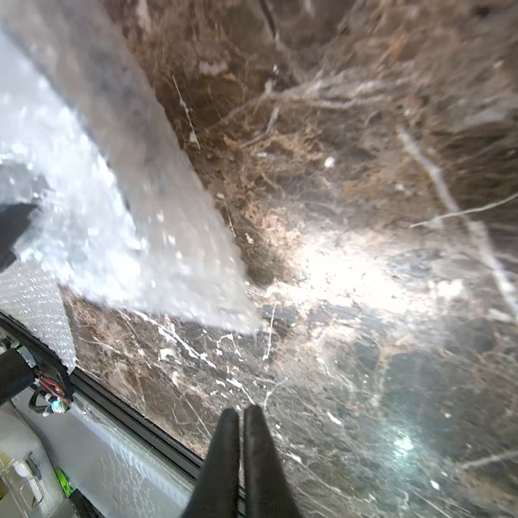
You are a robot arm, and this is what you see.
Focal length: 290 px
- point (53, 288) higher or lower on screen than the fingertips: higher
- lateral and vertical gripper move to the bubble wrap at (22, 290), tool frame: left by 28.5 cm, then down by 11.5 cm
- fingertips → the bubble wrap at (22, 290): 39.8 cm
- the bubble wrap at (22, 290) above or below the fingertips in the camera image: above
